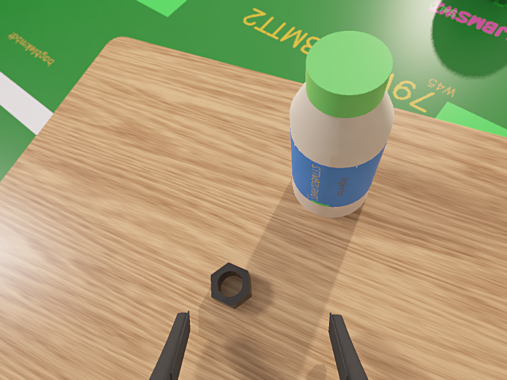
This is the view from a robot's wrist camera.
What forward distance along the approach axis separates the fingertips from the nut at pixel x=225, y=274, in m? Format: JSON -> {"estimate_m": 0.025}
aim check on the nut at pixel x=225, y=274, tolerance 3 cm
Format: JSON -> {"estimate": true}
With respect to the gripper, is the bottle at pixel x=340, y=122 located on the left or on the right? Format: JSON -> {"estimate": "right"}
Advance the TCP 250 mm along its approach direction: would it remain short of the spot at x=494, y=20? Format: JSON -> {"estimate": false}
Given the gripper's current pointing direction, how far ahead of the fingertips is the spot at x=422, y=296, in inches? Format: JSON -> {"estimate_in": 0.6}
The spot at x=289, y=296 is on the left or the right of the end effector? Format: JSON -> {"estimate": "right"}
